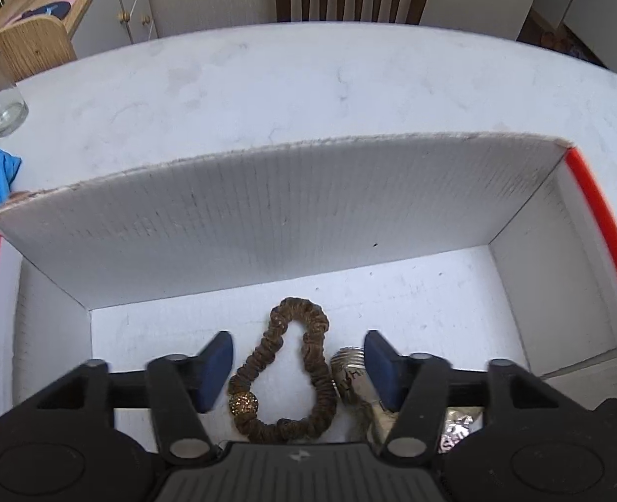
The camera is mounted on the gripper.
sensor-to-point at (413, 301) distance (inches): 8.7
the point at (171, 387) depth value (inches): 3.2
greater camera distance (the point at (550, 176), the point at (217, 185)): point at (550, 176)
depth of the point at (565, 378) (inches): 6.6
